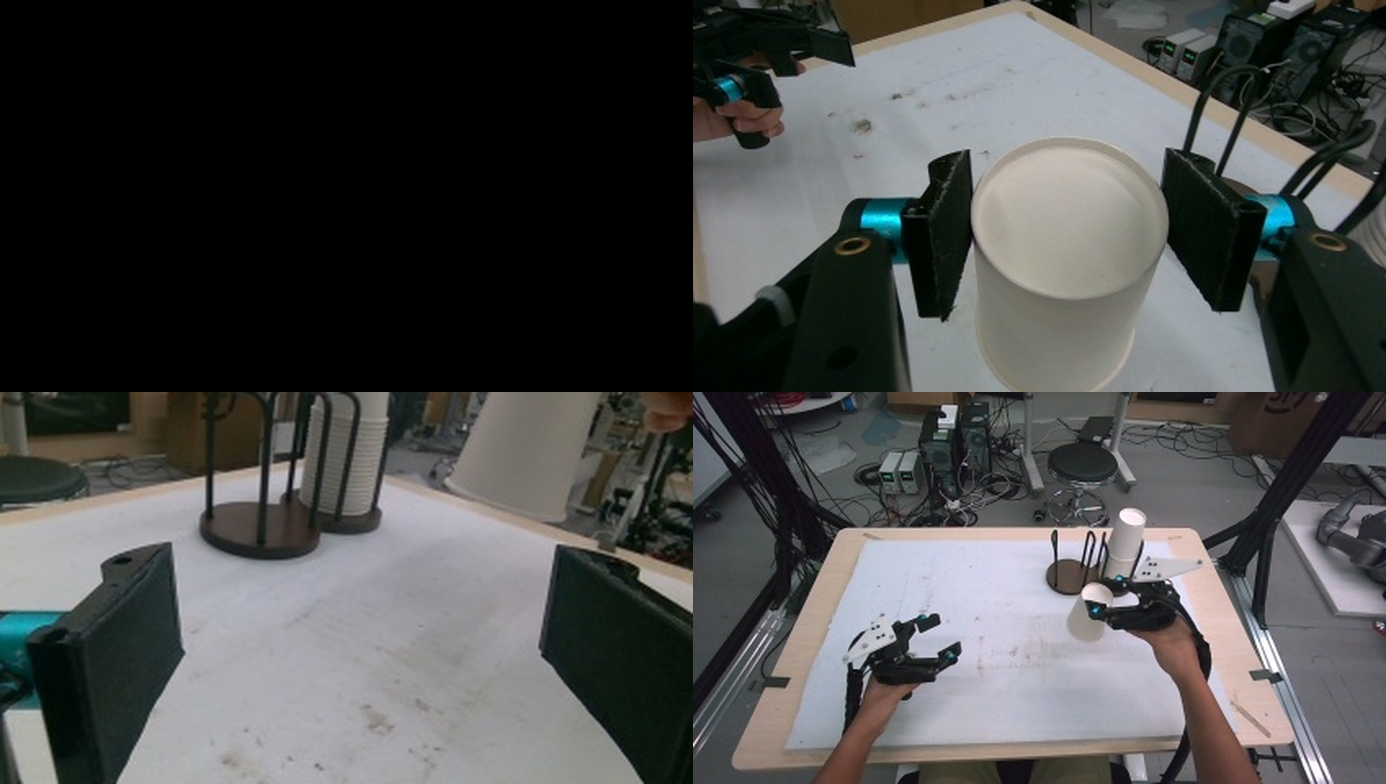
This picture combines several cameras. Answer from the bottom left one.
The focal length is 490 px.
In the real scene, the spot at pixel (117,422) and the held cup at (529,422) are separated by 2.812 m, point to point.
In camera coordinates, the held cup at (529,422) has a depth of 0.272 m.
In the real scene, the spot at pixel (365,576) and the spot at pixel (408,518) are separated by 0.173 m, point to point.
In camera coordinates, the spot at pixel (483,769) has a depth of 0.235 m.
Comparing the spot at pixel (408,518) and the spot at pixel (139,753), the more distant object is the spot at pixel (408,518).
The spot at pixel (197,444) is farther from the camera than the spot at pixel (365,576) by 2.141 m.
Measured from the camera, the spot at pixel (117,422) is 2.581 m away.
